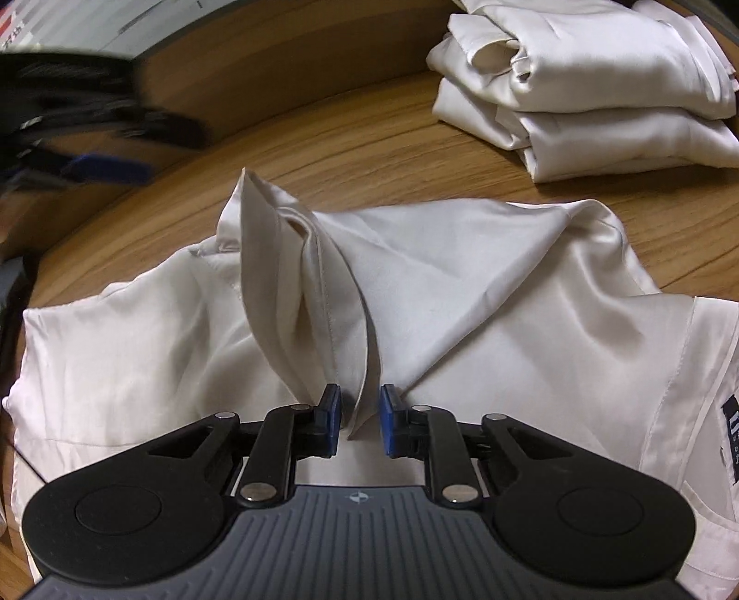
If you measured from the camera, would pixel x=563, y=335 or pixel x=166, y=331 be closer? pixel x=563, y=335
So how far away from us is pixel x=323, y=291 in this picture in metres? 0.169m
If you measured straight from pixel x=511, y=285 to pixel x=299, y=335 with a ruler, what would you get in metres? 0.119m
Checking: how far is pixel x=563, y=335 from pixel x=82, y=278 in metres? 0.496m
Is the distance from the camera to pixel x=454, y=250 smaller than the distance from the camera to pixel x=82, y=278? yes
